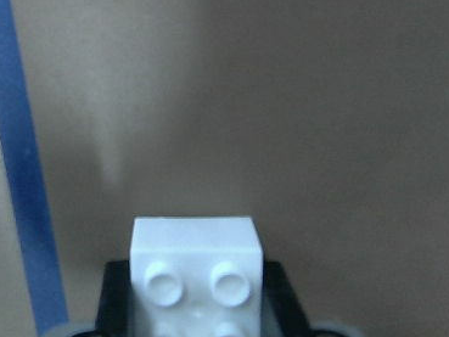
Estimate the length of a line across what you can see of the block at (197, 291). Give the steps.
Actual size ~ 3.2 cm
Opposite edges: (133, 291), (261, 291)
Size in pixels = 261 - 133 = 128 px
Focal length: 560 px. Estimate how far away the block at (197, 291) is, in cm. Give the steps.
Distance from the camera = focal length * actual size / size in pixels = 560 * 3.2 / 128 = 14.0 cm
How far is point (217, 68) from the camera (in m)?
0.151
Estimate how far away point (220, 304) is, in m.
0.139
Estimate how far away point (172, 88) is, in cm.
15.2
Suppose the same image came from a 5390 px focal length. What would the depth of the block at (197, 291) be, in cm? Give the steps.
Distance from the camera = focal length * actual size / size in pixels = 5390 * 3.2 / 128 = 134.8 cm
